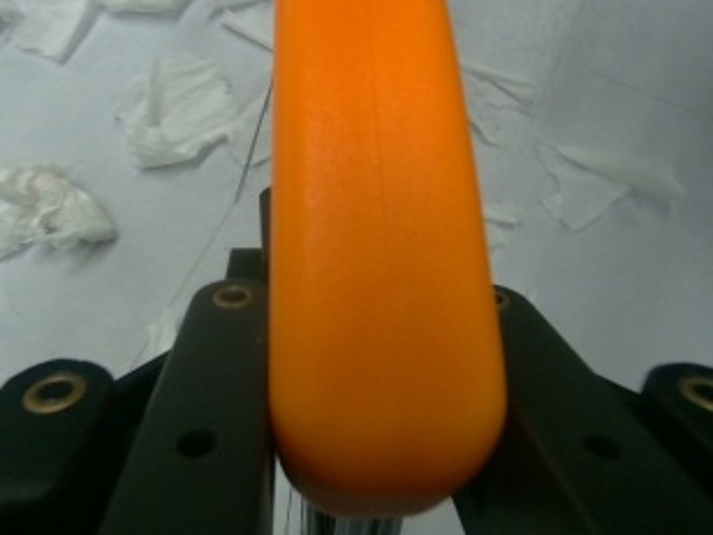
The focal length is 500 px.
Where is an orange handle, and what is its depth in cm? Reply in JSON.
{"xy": [390, 397], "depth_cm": 6.1}
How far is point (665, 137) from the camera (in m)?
0.208
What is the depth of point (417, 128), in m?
0.074
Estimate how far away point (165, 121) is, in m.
0.205
